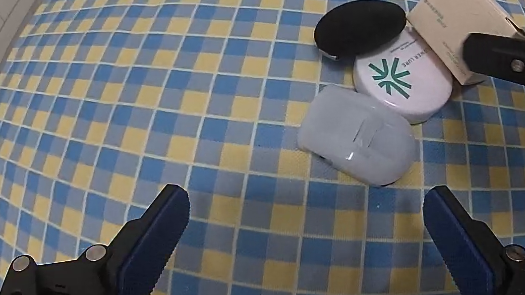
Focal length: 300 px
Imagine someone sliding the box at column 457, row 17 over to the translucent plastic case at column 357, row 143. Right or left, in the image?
left
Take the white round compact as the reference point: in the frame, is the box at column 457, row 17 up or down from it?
up
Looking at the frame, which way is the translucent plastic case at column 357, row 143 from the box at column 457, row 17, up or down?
down
